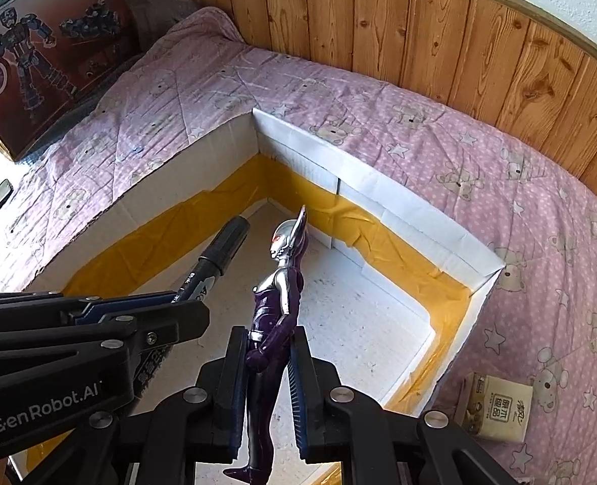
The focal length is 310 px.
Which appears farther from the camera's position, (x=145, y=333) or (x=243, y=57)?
(x=243, y=57)

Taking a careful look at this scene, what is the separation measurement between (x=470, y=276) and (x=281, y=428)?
0.184 meters

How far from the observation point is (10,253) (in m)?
0.317

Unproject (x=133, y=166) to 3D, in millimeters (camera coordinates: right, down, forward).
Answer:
(-231, -110, 387)

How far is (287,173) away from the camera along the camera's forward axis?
10.61 inches

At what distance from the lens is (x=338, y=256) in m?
0.301

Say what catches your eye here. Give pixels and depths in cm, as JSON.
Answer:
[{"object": "small tissue pack", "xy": [497, 406], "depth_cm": 19.5}, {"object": "marker", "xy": [216, 252], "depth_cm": 16.2}, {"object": "pink quilt", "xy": [519, 166], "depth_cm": 37.1}]

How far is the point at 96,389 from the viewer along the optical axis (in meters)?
0.063

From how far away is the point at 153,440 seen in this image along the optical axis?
2.17 inches

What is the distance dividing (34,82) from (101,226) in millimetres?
578

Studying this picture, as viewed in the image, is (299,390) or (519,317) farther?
(519,317)

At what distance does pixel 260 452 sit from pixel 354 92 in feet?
1.633

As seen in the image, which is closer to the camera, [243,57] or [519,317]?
[519,317]

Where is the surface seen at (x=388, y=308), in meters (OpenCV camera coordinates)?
(0.083, 0.059, 0.272)

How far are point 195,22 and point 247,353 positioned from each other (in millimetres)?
685

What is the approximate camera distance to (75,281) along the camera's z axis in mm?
190

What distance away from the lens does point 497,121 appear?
0.413 m

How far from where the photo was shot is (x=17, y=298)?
0.317 feet
